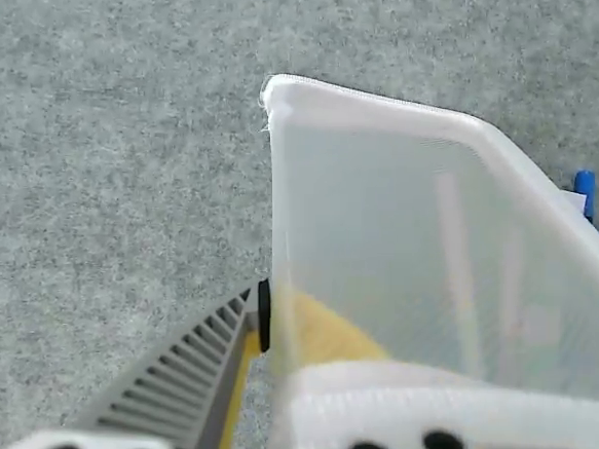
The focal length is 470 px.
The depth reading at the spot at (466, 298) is 191 millimeters.
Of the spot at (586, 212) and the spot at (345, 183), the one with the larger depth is the spot at (586, 212).
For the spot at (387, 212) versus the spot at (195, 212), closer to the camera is the spot at (387, 212).
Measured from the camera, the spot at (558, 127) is 274 millimeters away.
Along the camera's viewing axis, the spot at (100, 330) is 248 millimeters out.
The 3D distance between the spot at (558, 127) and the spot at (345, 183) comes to 157 millimeters.
